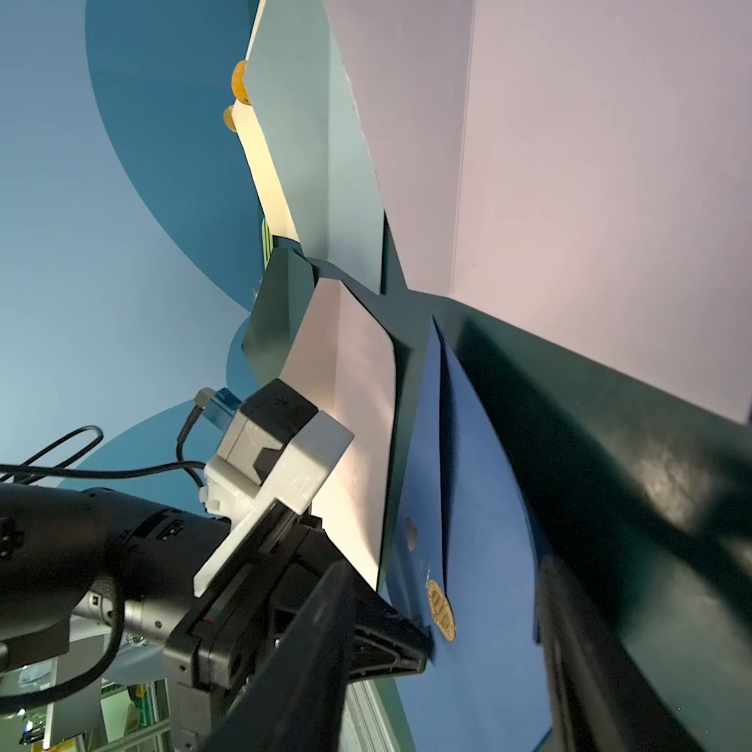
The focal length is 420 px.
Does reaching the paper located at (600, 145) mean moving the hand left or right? Right, that's it.
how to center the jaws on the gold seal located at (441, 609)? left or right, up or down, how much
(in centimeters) 0.2cm to the right and 9.8cm down to line up with the gold seal located at (441, 609).
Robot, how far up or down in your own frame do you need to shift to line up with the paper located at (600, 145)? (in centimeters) Move 8.4cm up.
